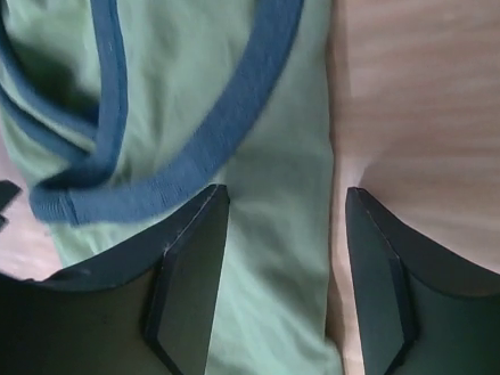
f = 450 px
Straight-line range from the fingertips to the cloth at column 172, row 9: 7.2 cm.
